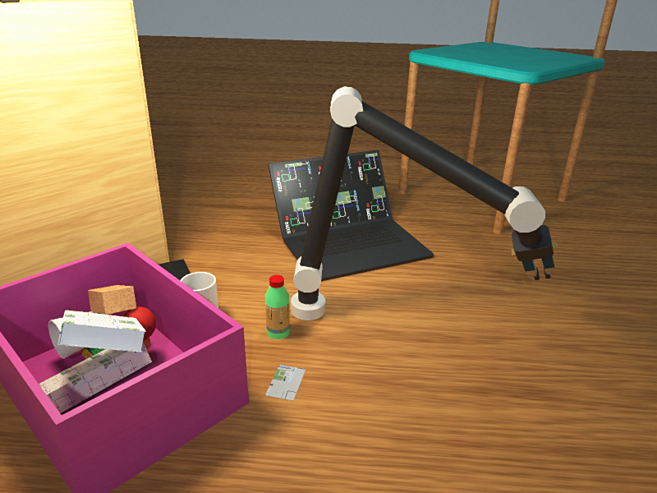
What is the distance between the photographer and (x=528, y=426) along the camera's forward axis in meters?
0.922

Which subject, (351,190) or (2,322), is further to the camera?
(351,190)

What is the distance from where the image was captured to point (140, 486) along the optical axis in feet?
2.635

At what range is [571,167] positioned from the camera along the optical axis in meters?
1.730

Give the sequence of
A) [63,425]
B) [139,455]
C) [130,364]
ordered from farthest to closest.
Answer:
[130,364] → [139,455] → [63,425]

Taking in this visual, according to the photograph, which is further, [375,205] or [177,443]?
[375,205]

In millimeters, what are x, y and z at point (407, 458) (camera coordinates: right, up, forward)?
(128, -342, 857)

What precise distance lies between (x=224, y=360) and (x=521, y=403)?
1.768 feet

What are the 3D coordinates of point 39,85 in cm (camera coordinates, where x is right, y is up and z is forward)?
(-52.6, 29.4, 96.9)

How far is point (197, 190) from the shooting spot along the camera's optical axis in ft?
5.949

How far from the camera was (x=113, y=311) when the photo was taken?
962 mm

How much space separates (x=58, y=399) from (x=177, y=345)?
0.253 meters

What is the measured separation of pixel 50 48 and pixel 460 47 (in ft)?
4.027

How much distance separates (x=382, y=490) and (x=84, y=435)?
17.14 inches

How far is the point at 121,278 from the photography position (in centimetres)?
112.8

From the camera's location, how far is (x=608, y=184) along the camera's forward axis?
1.937 meters

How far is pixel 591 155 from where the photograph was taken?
222.2 centimetres

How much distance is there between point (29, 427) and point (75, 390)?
0.101 meters

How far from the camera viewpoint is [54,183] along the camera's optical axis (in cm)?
105.0

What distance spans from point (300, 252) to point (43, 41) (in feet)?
2.452

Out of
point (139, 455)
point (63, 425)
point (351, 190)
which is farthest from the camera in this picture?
point (351, 190)

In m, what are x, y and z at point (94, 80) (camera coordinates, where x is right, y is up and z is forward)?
(-0.454, 0.322, 1.035)

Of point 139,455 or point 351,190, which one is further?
point 351,190
